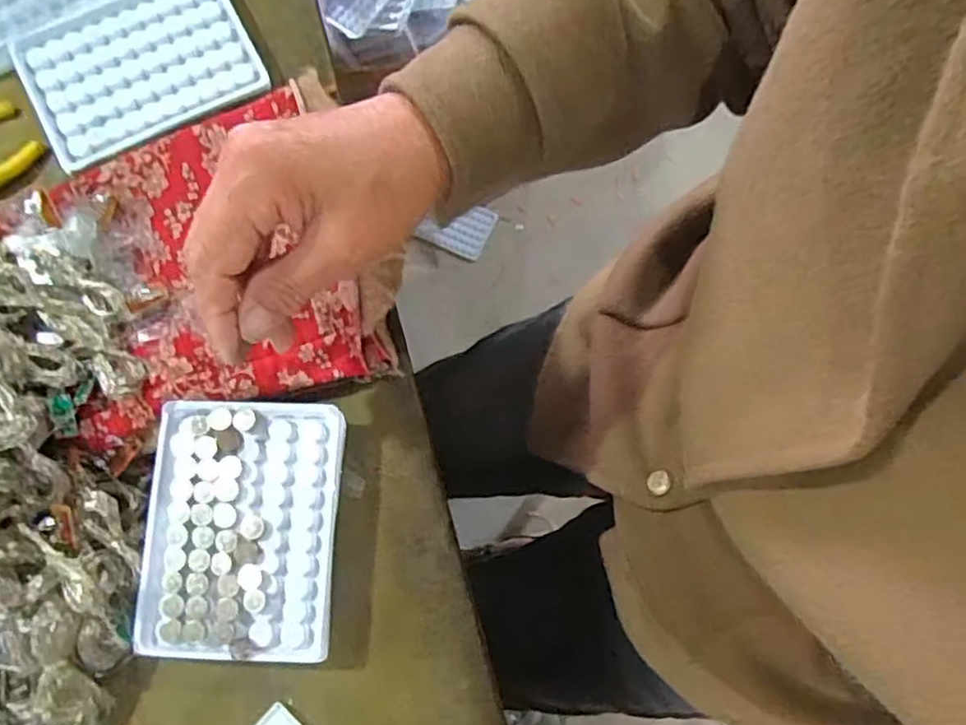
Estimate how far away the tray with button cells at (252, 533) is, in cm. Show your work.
Endpoints: (238, 403), (238, 661)
Actual span ~ 13.4 cm
Apparent span = 661 - 403 = 258 px
Focal length ~ 660 px
Depth = focal length * actual span / apparent span = 660 * 13.4 / 258 = 34.3 cm
